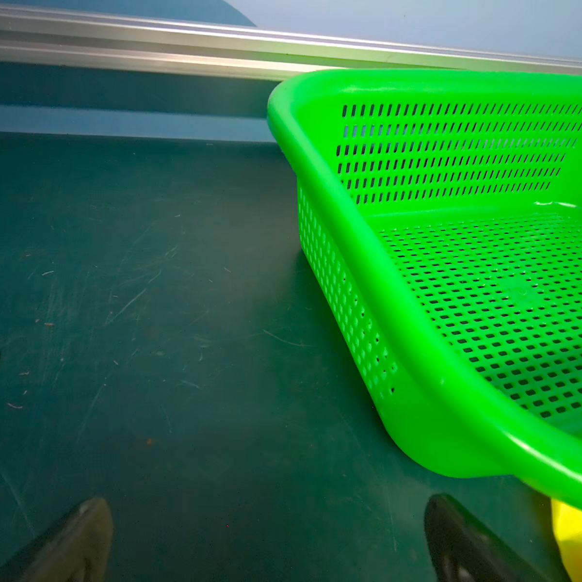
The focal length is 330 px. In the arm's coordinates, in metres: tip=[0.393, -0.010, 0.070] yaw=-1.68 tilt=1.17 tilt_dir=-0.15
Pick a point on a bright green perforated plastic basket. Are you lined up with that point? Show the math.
Bright green perforated plastic basket: pixel (519, 215)
Spot straight below the gripper: (258, 524)
Gap right in the image: about 0.254 m
Gap up in the image: about 0.247 m
Image right, in the arm's axes = (cos(yaw), sin(yaw)) = (cos(-1.68), sin(-1.68)) = (-0.109, -0.994)
Image up, in the arm's axes = (-sin(yaw), cos(yaw)) = (0.994, -0.109)
Move = gap right * image right + gap up * image up = 0.254 * (-0.109, -0.994) + 0.247 * (0.994, -0.109) = (0.218, -0.279) m
New position = tip + move = (0.393, -0.010) + (0.218, -0.279) = (0.611, -0.289) m
Length of the move = sqrt(0.218^2 + (-0.279)^2) = 0.354 m
Lined up (within 0.02 m)? 0.354 >= 0.02, so no
